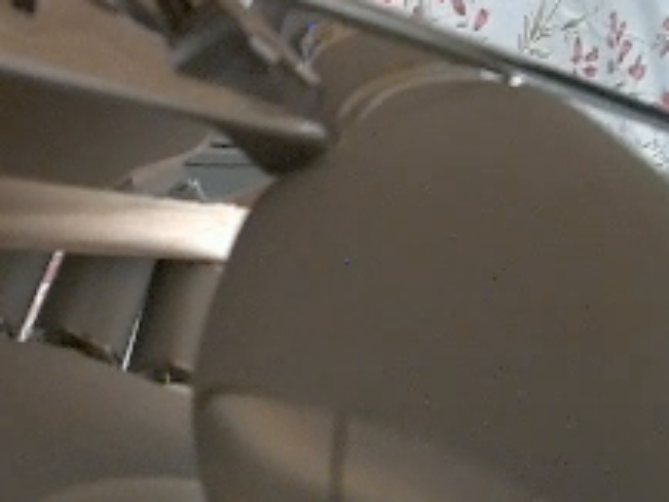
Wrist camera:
Guess how far the point at (544, 16) is from the lens. Measure in centimeters.
I'd estimate 87.3 centimetres.
Guess how far the point at (611, 35) is from the lens. Measure in centimeters.
I'd estimate 95.8 centimetres.
Guess how far the point at (534, 4) is from the lens. Measure in centimeters.
I'd estimate 85.8 centimetres.
Guess how far the point at (642, 72) is from the lens. Measure in centimeters.
I'd estimate 101.8 centimetres.
What distance separates the point at (611, 35) from the point at (642, 72) in centimeters?
Looks like 8.4 centimetres.
